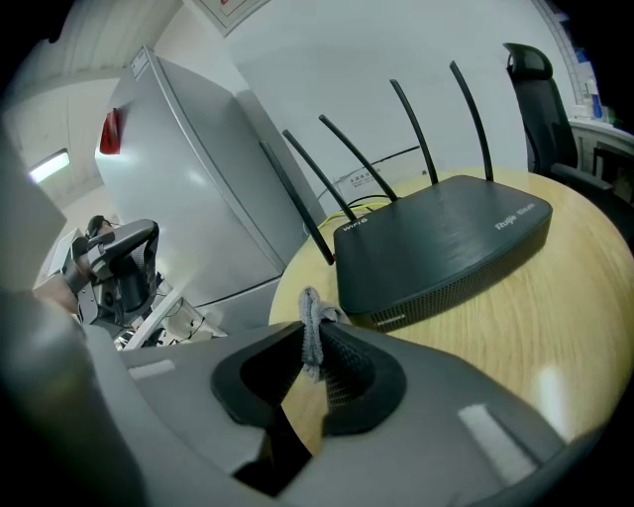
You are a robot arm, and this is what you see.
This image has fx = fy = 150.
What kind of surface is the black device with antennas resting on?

A light wooden tabletop

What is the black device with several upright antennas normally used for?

It is normally used to share an internet connection with other devices, often over Wi-Fi.

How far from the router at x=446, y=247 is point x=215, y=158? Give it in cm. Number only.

42.4

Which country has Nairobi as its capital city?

Nairobi is the capital city of Kenya.

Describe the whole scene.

A gripper holds a small grey cloth next to a black router with several antennas, which sits on a light wooden tabletop. Behind it are a white wall and a tall silvery-grey cabinet or fridge with something red on it. A black office chair stands on the right, and some dark robotic-looking equipment is on the left.

